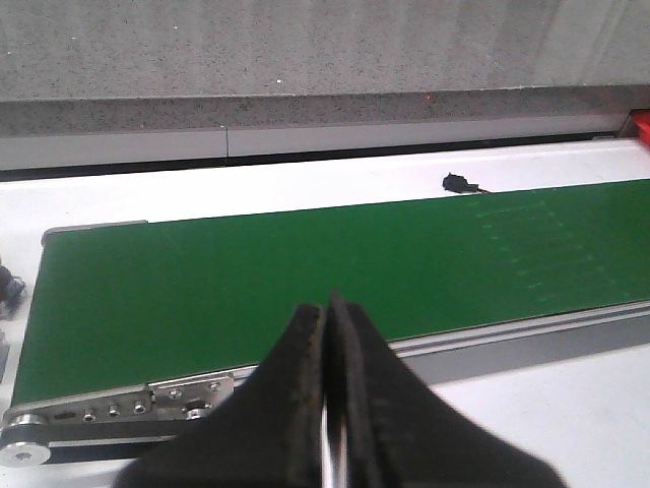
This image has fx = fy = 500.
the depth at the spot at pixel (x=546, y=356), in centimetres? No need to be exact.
Roughly 43 centimetres.

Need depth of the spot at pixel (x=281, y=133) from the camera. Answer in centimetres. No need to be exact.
Roughly 60 centimetres.

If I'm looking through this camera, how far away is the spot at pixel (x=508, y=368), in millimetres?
Roughly 425 millimetres.

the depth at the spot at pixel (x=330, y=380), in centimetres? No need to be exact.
Roughly 11 centimetres.

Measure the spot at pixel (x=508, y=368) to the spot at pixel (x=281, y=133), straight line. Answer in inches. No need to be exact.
Roughly 14 inches.

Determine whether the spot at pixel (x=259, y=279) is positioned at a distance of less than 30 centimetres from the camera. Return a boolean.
False

